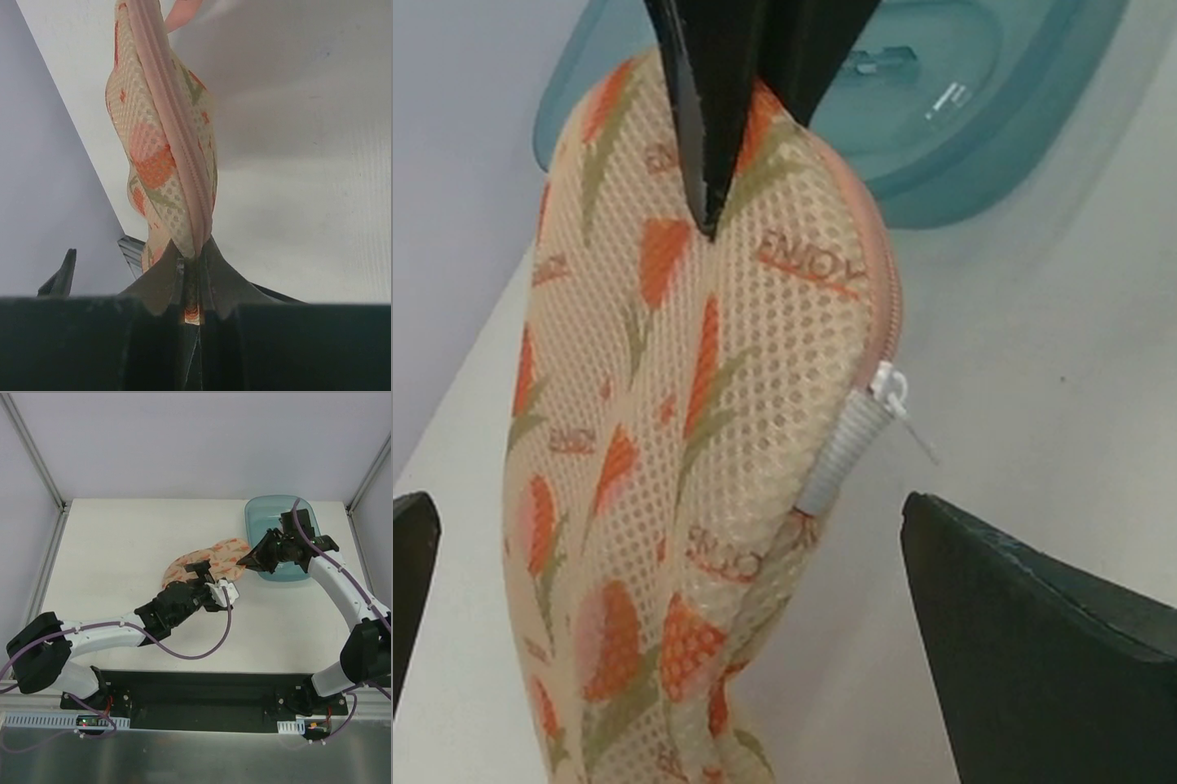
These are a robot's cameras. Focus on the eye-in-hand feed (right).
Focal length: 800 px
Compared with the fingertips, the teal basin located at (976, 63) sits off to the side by 15 cm right.
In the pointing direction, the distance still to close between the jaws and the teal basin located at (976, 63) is 32 cm.
